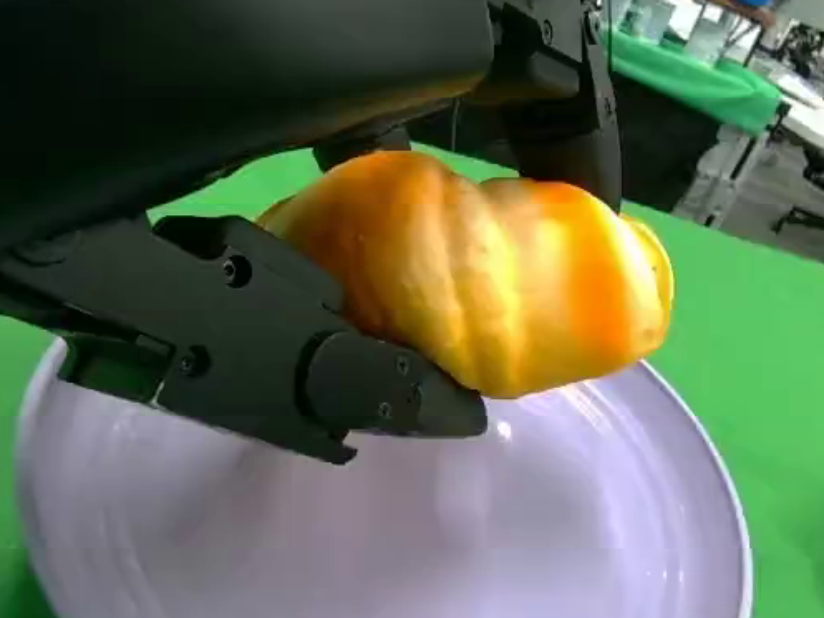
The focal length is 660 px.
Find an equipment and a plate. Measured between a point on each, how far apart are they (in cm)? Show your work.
Equipment: pixel (183, 20), depth ≈ 5.8 cm
Plate: pixel (581, 529), depth ≈ 19.7 cm
Offset across the image ≈ 11.6 cm
Depth offset = 19.7 - 5.8 = 13.9 cm
Total distance = √(offset across the image² + depth offset²) = √(11.6² + 13.9²) = 18.1 cm
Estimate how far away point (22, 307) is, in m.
0.070
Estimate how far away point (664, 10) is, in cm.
90.8
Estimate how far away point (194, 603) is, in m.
0.137
